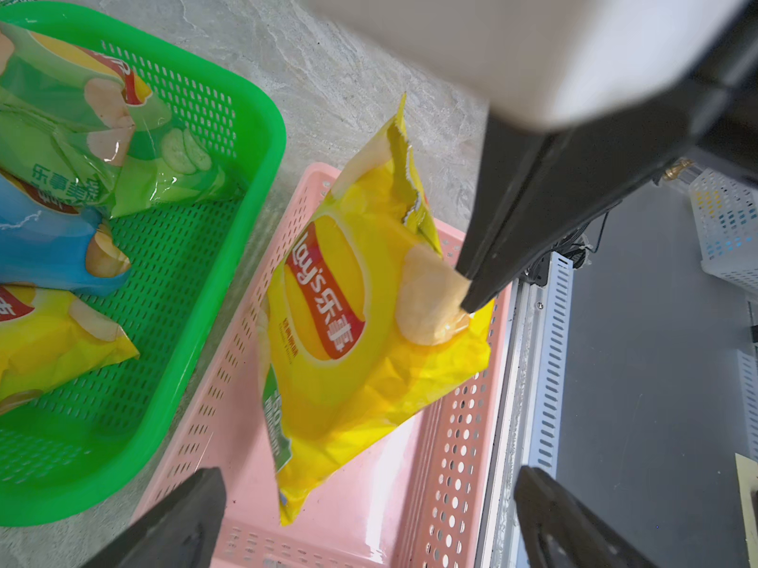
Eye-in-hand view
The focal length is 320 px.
Getting the fingertips onto the pink basket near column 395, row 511 requires moving 2.2 centimetres to the right, 24.1 centimetres down and 13.2 centimetres forward.
